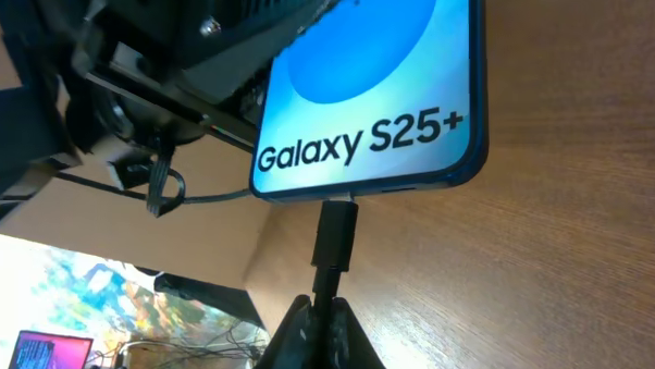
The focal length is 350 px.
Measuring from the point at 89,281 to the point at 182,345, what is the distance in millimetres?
725

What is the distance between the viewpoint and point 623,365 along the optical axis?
0.680 feet

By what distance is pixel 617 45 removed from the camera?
0.27m

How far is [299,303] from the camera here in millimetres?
88

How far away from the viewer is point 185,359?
2271 millimetres

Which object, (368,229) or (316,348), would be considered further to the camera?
(368,229)

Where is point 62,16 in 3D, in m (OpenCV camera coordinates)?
(-0.141, -0.089, 0.186)

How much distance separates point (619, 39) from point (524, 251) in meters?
0.18

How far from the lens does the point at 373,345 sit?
1.263 feet

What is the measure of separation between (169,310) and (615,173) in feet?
8.75

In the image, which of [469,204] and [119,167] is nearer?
[119,167]

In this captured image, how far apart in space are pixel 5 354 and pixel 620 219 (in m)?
2.84

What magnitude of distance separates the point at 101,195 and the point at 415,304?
605 millimetres

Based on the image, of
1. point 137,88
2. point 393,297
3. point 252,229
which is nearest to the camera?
point 137,88

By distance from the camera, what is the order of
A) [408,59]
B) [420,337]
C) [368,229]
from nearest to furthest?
[408,59], [420,337], [368,229]

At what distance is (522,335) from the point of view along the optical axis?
259 millimetres

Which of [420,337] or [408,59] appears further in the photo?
[420,337]

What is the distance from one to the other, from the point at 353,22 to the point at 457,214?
27.7 cm

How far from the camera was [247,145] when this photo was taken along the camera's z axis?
0.604ft

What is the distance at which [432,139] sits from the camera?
0.271ft

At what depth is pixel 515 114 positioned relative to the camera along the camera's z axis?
33.1 centimetres

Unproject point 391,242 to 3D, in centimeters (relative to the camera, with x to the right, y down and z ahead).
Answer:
(7.5, 6.8, 41.9)

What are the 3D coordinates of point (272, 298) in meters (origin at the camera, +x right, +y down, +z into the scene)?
(-0.100, 0.208, 0.644)
